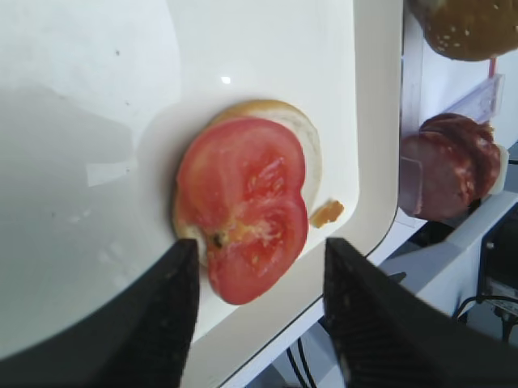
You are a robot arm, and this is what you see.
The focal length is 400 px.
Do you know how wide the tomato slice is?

about 5.9 centimetres

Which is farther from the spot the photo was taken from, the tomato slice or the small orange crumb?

the small orange crumb

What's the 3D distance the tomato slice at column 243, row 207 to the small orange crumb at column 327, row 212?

about 9.9 centimetres

